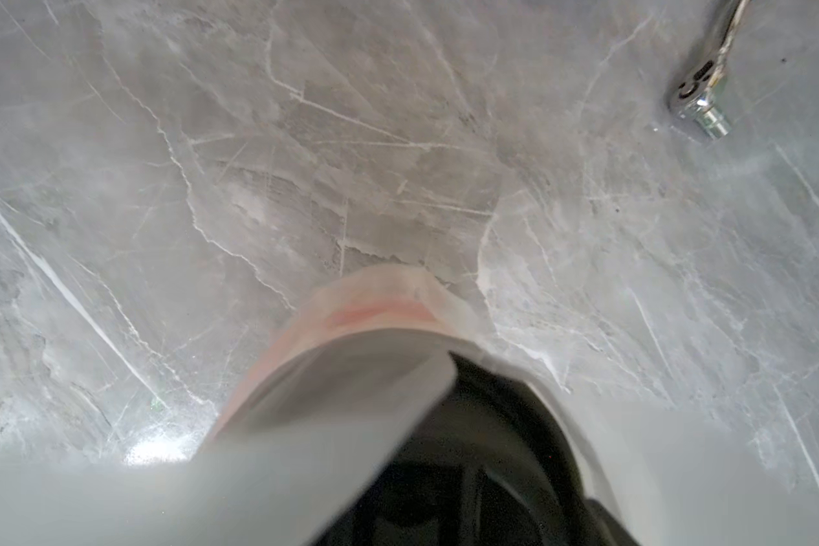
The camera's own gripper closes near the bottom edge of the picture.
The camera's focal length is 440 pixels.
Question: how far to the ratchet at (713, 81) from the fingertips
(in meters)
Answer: It measures 0.332 m.

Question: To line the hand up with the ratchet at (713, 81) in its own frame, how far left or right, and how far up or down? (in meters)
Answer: The gripper should go 0.209 m right and 0.070 m up.

